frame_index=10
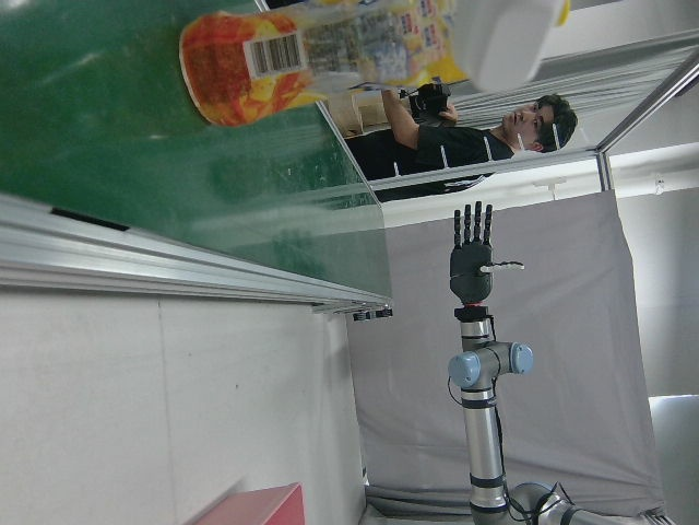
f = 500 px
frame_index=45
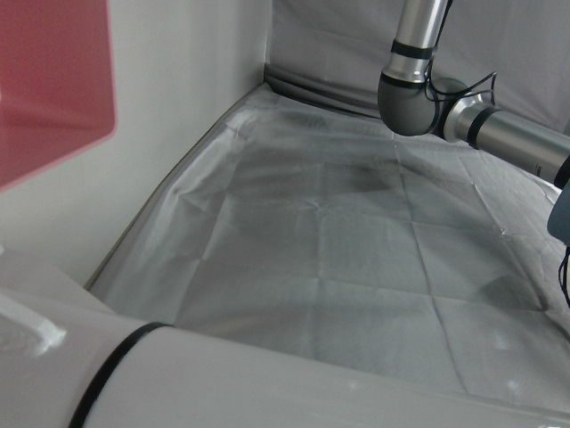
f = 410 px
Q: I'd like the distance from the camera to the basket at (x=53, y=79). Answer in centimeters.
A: ~33 cm
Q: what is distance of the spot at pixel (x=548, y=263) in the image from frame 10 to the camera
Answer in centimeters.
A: ~165 cm
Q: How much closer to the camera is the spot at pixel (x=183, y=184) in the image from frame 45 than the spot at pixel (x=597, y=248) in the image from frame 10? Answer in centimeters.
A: 87 cm
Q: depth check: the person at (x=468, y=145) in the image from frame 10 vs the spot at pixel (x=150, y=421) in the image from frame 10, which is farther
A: the person at (x=468, y=145) in the image from frame 10
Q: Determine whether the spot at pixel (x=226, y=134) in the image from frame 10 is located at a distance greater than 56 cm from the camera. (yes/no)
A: no
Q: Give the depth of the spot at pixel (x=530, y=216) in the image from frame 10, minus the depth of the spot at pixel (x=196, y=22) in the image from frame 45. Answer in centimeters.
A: 94 cm
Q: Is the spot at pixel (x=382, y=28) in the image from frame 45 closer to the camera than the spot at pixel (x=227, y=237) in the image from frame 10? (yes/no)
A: no
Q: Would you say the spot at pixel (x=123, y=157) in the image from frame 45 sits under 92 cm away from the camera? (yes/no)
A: yes
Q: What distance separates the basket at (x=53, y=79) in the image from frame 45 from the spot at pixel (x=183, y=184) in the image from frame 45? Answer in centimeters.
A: ~43 cm
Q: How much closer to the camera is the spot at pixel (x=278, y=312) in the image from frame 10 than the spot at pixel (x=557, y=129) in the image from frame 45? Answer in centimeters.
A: 18 cm
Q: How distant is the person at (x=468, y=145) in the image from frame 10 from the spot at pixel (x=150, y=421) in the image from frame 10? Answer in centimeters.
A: ~160 cm
